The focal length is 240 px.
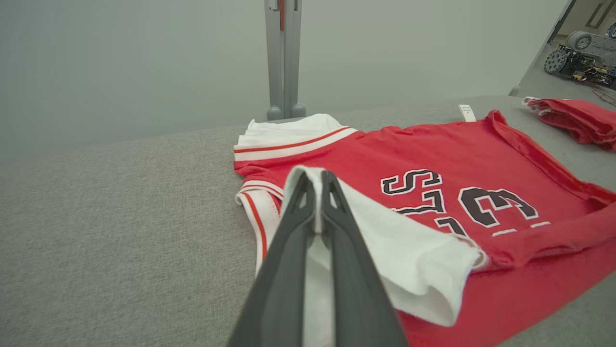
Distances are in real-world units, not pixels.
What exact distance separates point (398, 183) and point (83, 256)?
0.914ft

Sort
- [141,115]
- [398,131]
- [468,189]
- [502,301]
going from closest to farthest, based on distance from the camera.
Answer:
[502,301] → [468,189] → [398,131] → [141,115]

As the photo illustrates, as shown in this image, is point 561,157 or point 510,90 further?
point 510,90

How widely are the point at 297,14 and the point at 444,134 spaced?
410 millimetres

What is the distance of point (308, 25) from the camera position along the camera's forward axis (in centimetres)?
53.6

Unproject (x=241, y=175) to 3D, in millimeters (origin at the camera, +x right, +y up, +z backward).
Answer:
(-69, -11, -239)

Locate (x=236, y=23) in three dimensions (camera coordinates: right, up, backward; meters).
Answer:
(-0.153, 0.298, -0.487)

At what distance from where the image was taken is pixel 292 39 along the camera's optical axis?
21.48 inches

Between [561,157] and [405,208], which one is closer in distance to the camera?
[405,208]

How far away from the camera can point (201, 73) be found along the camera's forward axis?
1.733 feet

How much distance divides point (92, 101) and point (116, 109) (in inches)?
1.77

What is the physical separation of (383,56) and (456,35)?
0.25 metres

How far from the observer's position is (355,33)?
0.58 meters

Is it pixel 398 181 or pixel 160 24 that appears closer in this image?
pixel 398 181

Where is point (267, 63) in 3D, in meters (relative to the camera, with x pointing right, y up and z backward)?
(-0.100, 0.243, -0.562)

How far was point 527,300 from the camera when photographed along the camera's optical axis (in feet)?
0.53

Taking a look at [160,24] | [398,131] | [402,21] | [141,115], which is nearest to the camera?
[398,131]

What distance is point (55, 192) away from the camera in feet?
0.71

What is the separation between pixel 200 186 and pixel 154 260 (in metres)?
0.08

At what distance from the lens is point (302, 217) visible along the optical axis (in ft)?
0.25

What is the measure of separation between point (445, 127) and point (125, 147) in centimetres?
42.1

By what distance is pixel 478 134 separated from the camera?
0.33 m

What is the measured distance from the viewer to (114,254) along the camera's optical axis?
0.568 ft
